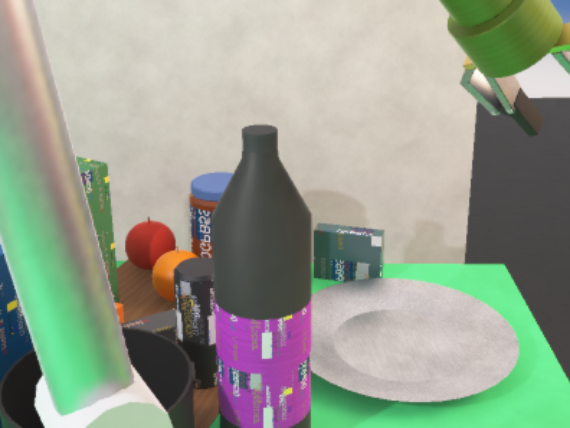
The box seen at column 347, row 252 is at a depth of 1032mm.
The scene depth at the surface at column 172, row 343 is 735mm.
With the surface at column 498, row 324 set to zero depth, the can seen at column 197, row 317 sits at -131mm.
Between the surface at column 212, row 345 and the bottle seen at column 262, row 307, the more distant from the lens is the surface at column 212, row 345.
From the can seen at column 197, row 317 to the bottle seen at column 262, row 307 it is 153mm.
